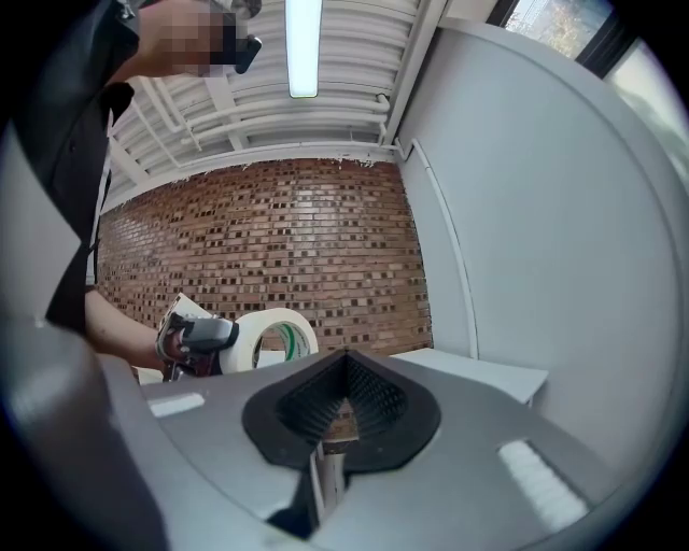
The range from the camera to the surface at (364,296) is 1093 millimeters.
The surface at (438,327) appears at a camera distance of 1011 millimeters.
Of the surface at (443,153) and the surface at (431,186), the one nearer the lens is the surface at (443,153).
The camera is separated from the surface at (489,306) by 625 millimeters.
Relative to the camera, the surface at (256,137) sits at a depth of 1376 millimeters.
